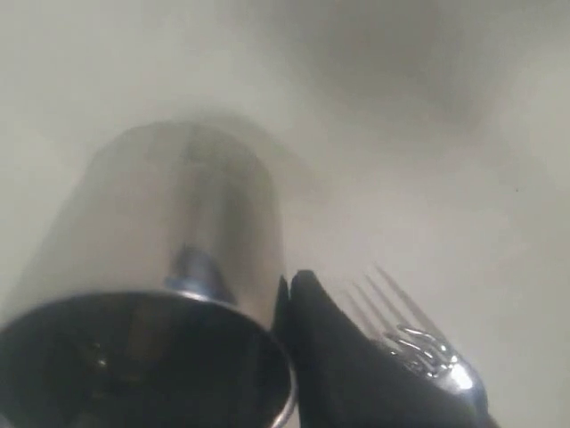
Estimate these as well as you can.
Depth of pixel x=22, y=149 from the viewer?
Pixel x=22, y=149 has a depth from the camera of 0.192 metres.
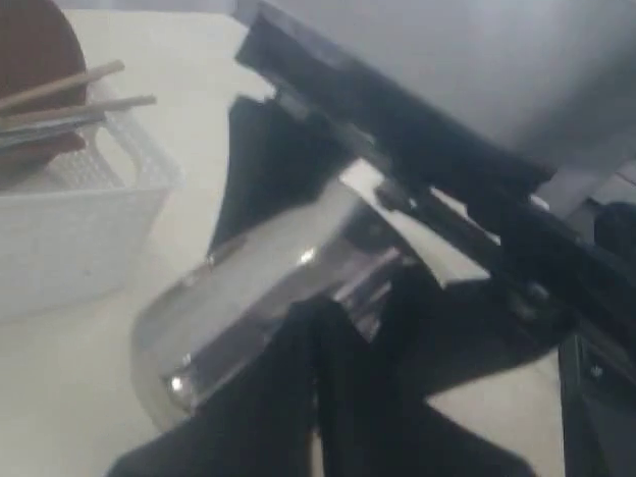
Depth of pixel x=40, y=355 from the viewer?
Pixel x=40, y=355 has a depth from the camera of 0.278 metres.
